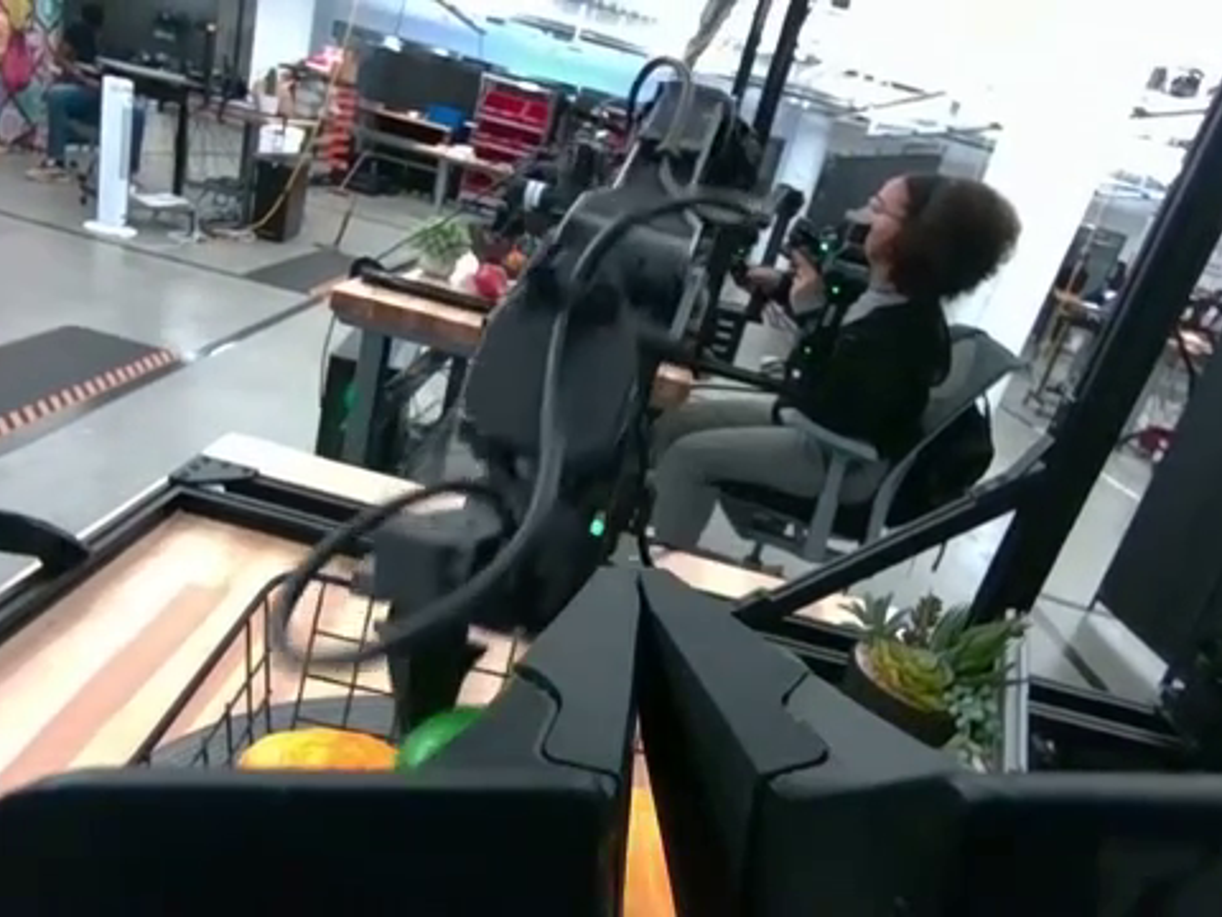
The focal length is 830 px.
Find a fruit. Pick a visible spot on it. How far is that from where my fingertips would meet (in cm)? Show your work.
Where the fingertips would meet: pixel (649, 609), depth ~ 11.0 cm
Fruit: pixel (327, 742), depth ~ 42.0 cm
Forward = object depth - fingertip depth = 42.0 - 11.0 = 31.0 cm
Right of the fingertips ~ -13.6 cm
Down from the fingertips ~ 12.2 cm
Total distance = sqrt(forward**2 + right**2 + down**2) = sqrt(31.0**2 + (-13.6)**2 + 12.2**2) = 36.0 cm
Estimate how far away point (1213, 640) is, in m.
0.753
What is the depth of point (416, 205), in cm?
561.0
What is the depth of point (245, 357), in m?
3.609
